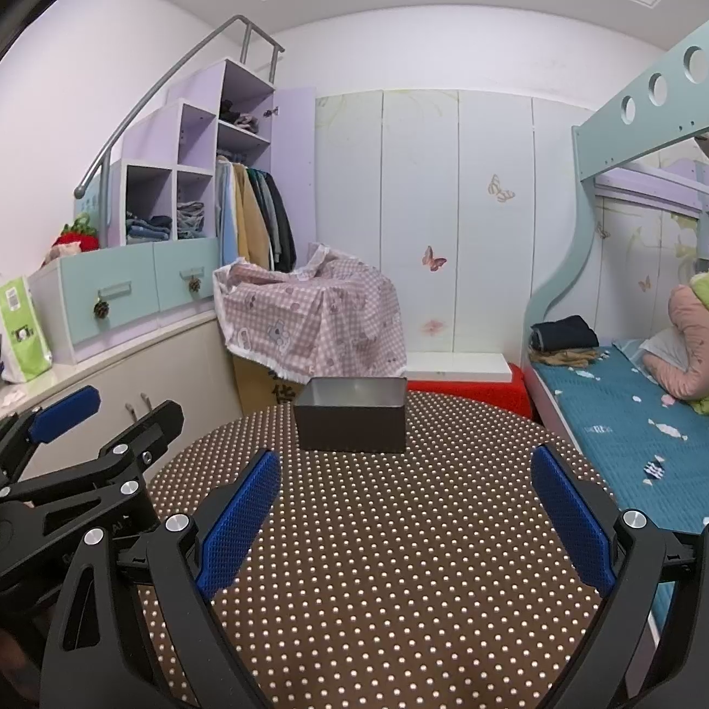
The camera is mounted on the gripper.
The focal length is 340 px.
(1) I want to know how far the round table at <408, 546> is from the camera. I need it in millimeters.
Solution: 279 mm
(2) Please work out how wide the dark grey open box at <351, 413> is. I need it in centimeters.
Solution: 14.3 cm
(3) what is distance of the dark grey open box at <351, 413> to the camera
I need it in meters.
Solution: 0.410 m
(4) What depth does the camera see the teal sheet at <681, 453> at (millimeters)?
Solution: 757 mm
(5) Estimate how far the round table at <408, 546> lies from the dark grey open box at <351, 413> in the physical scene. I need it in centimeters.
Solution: 18.2 cm
